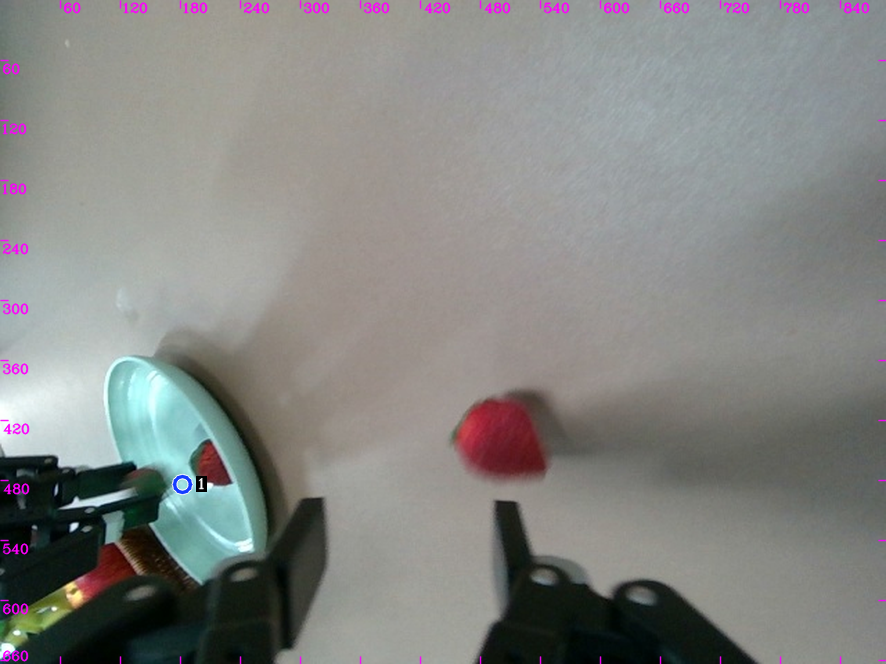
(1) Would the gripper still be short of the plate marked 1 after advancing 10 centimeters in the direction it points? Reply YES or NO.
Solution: YES
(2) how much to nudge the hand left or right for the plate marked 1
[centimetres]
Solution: left: 22.3 centimeters
